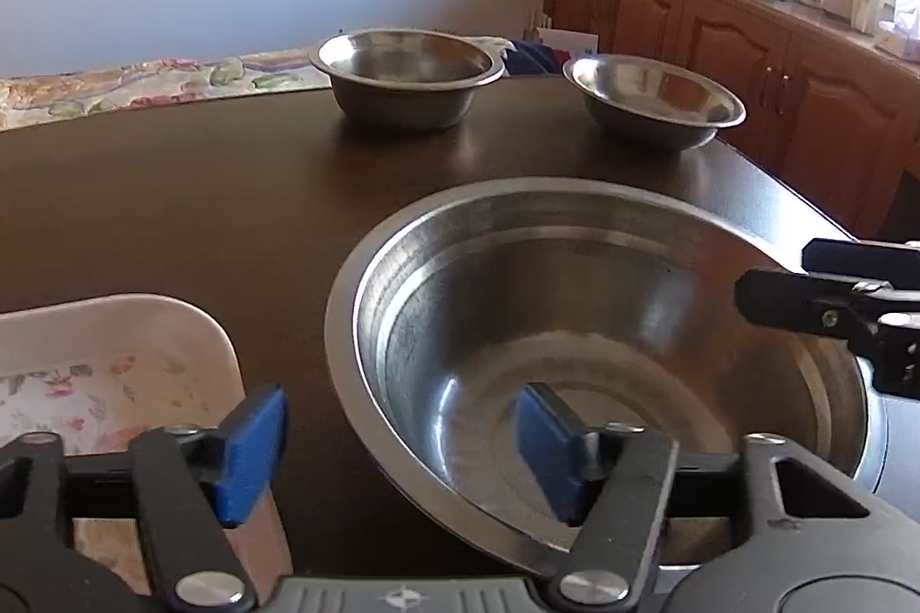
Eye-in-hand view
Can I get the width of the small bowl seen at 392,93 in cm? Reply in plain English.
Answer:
10.2 cm or so.
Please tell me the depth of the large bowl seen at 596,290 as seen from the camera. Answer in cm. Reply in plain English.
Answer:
About 21.3 cm from the camera.
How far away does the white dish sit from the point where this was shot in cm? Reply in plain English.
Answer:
20.6 cm from the camera.
